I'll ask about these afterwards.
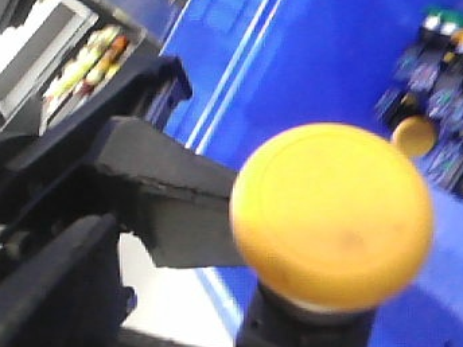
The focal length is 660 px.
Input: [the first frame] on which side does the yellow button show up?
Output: right
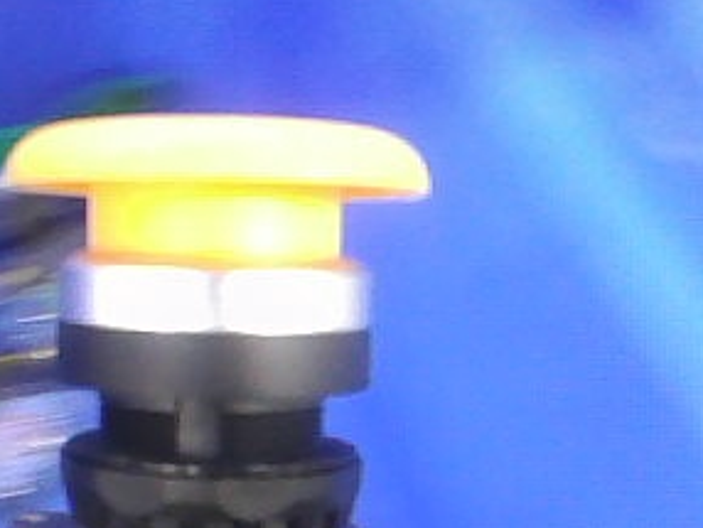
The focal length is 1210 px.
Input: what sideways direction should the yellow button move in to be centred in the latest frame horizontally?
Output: right
